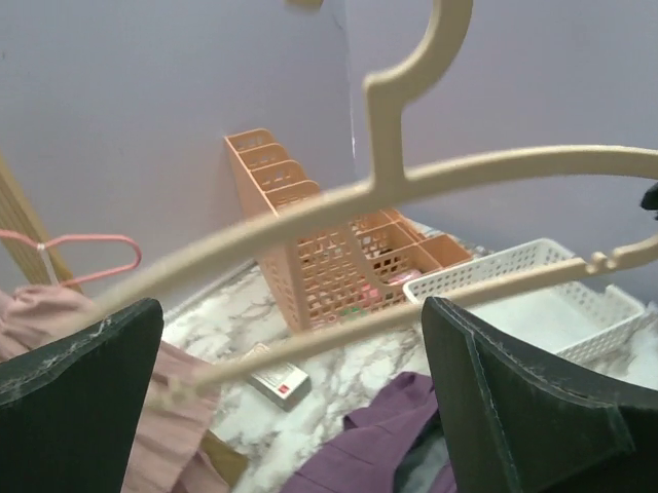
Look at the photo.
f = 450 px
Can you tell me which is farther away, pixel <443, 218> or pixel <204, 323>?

pixel <443, 218>

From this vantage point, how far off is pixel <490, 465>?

96 mm

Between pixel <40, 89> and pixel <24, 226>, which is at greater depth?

pixel <40, 89>

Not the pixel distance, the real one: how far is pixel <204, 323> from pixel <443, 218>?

572 mm

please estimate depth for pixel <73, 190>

654 mm

